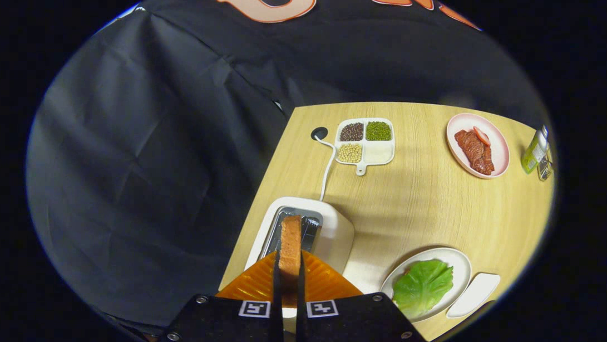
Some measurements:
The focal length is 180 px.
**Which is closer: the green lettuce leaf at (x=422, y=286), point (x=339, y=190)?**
the green lettuce leaf at (x=422, y=286)

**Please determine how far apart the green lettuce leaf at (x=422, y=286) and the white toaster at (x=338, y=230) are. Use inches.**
About 8.8in apart.

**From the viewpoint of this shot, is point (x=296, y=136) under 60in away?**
Yes.

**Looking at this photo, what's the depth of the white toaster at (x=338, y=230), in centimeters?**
The white toaster at (x=338, y=230) sits about 23.2cm away.

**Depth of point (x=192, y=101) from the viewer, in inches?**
About 25.1in.

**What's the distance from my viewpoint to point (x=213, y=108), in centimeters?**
Depth: 70.7cm.

